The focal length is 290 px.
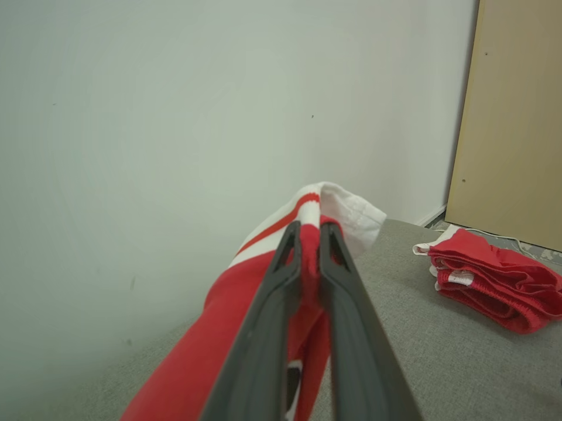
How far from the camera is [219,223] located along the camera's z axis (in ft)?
1.595

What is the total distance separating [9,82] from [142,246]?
0.227m

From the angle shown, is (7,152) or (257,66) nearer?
(7,152)

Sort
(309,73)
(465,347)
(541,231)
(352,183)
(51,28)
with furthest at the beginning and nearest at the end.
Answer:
(541,231), (352,183), (309,73), (51,28), (465,347)

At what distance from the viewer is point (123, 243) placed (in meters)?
0.393

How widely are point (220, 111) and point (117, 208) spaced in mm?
205

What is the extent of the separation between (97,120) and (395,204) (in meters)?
0.821

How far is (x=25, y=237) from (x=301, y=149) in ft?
1.453

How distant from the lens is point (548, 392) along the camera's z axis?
21.9cm

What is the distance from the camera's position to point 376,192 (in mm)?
817

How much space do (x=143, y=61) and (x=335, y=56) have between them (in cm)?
39.3

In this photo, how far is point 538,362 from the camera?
248 mm

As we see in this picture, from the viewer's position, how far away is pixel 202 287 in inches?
18.98

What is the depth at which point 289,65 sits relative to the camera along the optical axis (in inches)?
20.74

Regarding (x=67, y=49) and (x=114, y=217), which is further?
(x=114, y=217)

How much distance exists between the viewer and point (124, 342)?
41.2 centimetres

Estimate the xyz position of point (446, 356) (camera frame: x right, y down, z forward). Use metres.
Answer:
(0.164, 0.145, 0.260)

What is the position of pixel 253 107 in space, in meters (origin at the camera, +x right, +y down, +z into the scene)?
(-0.045, -0.174, 0.494)

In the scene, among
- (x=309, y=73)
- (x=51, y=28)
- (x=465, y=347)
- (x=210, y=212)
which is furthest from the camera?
(x=309, y=73)

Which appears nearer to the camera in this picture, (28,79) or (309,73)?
(28,79)

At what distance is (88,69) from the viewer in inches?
13.38

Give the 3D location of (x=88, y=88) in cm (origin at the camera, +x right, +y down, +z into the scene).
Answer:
(-22.1, -14.1, 34.4)

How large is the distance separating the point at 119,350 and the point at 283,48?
1.804 ft
